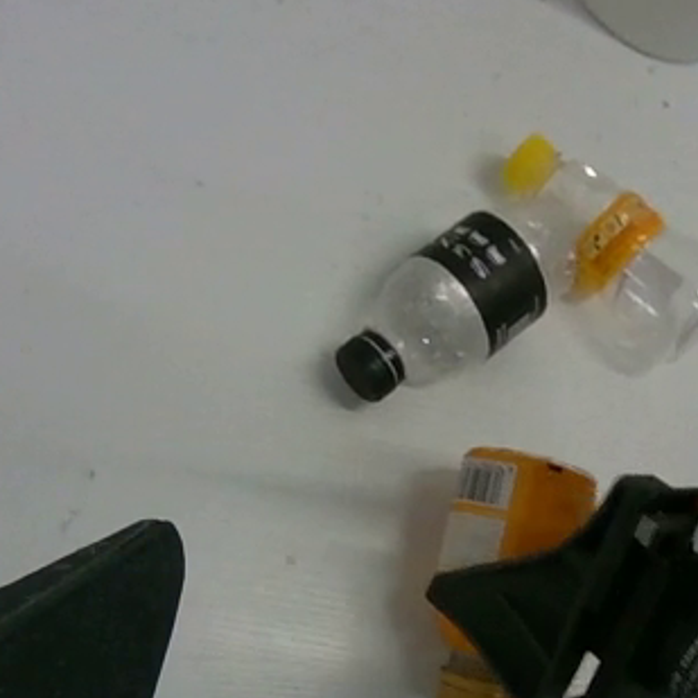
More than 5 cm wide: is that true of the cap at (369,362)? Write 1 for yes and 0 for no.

0

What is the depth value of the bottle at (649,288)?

52.2 cm

